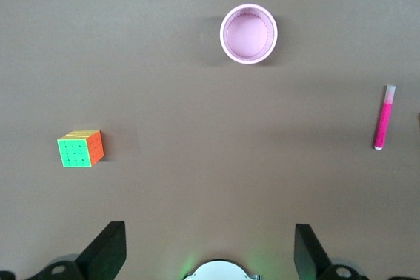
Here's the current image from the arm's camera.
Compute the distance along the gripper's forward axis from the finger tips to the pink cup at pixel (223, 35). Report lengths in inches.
12.5 inches.
